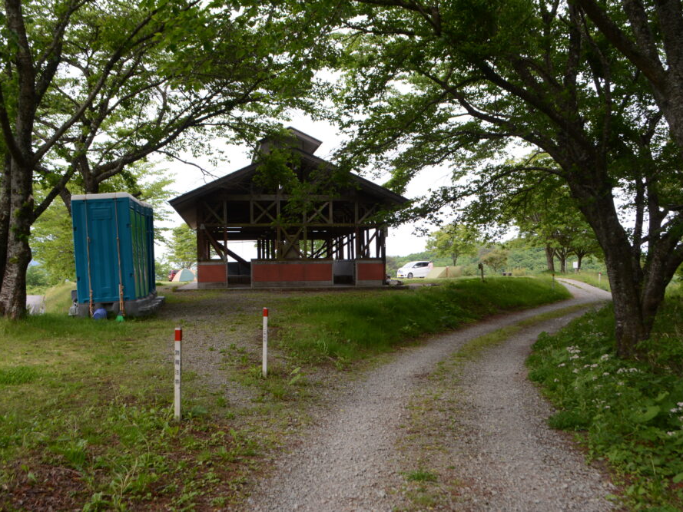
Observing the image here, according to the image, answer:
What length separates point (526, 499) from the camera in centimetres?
376

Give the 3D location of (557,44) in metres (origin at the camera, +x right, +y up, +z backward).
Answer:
(4.14, 4.07, -9.36)

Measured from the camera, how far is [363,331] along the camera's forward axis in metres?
11.1

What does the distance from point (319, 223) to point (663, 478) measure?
1853 centimetres

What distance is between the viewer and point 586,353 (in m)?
9.00

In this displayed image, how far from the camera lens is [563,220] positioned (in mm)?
12914

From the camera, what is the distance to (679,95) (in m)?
5.32

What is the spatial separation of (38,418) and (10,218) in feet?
26.1

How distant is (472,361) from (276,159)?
8333mm

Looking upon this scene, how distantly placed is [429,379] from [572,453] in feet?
10.7

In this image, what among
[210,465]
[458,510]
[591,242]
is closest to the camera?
[458,510]

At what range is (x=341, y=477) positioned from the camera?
420 cm

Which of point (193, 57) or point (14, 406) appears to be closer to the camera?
point (14, 406)

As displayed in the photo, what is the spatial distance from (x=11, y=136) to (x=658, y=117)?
12.0m

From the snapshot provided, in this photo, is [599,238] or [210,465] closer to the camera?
[210,465]

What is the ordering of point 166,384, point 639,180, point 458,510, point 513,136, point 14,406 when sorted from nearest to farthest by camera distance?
point 458,510
point 14,406
point 166,384
point 639,180
point 513,136

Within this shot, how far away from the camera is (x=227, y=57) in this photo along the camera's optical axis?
11.4m

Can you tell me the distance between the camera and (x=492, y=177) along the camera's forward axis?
416 inches

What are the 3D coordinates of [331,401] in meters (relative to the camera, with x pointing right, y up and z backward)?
(-0.14, -1.99, -6.66)

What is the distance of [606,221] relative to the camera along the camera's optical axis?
8615mm

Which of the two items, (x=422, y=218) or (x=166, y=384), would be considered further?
(x=422, y=218)

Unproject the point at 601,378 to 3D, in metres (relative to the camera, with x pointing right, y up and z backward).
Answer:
(3.62, -1.70, -6.80)

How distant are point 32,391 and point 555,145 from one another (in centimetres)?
927
